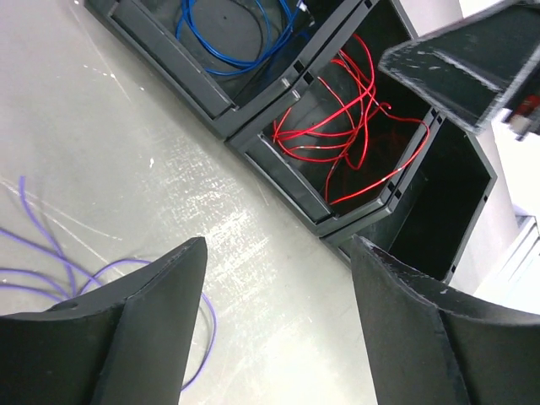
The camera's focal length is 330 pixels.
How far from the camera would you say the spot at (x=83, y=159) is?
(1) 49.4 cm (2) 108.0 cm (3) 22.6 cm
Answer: 3
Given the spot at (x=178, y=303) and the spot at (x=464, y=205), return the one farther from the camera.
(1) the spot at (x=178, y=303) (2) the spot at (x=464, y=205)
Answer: 2
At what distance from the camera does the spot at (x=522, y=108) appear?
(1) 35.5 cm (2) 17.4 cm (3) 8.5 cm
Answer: 2
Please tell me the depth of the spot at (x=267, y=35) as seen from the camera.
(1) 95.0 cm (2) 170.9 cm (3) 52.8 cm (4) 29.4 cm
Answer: 4
